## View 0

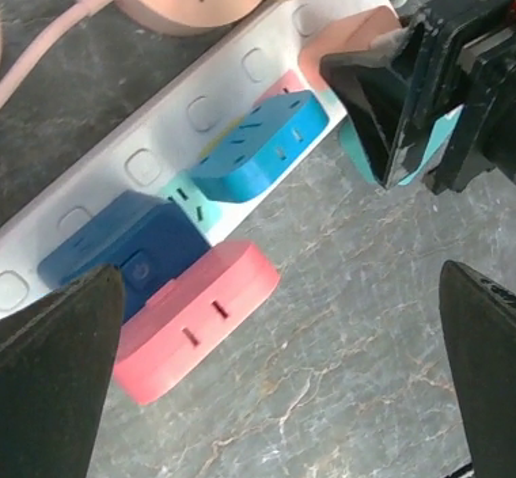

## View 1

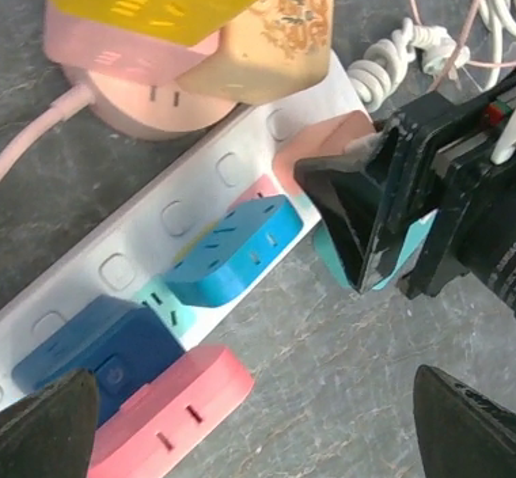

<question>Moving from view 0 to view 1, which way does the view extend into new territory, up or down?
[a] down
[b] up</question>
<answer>b</answer>
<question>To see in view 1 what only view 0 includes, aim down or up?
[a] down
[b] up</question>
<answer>a</answer>
